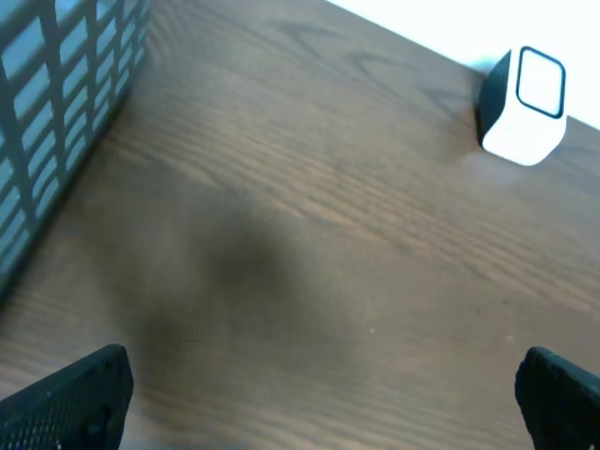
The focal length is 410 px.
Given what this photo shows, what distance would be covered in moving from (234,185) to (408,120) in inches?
9.42

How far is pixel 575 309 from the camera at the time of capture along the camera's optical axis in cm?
41.5

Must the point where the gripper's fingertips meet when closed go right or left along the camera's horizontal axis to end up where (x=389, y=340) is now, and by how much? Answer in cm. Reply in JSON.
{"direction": "right", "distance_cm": 7.0}

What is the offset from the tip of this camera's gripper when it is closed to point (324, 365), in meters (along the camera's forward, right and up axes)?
(0.209, 0.014, -0.072)

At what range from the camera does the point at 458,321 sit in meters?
0.361

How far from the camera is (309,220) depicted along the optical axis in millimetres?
364

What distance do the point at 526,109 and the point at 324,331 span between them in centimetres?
35.8

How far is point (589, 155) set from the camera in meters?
0.576

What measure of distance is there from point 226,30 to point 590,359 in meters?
0.515

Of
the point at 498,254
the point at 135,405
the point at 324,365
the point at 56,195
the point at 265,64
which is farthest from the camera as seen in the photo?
the point at 265,64

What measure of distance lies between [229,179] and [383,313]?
175 millimetres

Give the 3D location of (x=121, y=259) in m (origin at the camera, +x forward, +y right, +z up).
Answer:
(0.297, -0.127, -0.025)

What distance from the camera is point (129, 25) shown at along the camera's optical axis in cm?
26.7

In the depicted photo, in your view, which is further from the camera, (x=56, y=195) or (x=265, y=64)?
(x=265, y=64)

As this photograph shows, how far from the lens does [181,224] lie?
324 millimetres

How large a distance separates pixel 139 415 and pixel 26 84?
194 millimetres

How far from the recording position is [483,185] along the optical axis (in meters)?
0.464

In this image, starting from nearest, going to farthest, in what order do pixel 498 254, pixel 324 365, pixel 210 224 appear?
1. pixel 324 365
2. pixel 210 224
3. pixel 498 254

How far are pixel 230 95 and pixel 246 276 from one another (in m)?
0.192

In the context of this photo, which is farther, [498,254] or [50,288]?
[498,254]

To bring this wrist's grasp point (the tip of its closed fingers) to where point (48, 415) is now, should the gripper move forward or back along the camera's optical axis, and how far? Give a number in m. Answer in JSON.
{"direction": "back", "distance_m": 0.022}

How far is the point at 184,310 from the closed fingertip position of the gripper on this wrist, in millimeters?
218

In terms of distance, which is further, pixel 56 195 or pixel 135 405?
pixel 56 195

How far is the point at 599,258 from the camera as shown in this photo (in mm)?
469

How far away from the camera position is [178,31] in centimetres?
42.7

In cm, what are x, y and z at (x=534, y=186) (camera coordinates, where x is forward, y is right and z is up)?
(49.6, 29.7, 4.8)

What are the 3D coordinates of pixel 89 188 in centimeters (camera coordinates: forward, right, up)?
(31.6, -15.9, 2.8)
